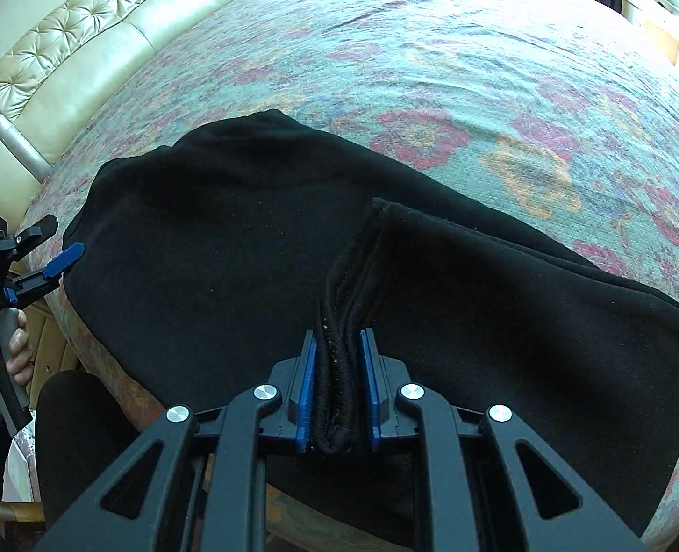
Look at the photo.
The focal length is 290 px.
depth to the bed seen at 503,80 (cm): 19.5
distance camera to the pants seen at 228,225 (cm): 17.7
sensor-to-pixel 275,78 distance (cm): 27.6
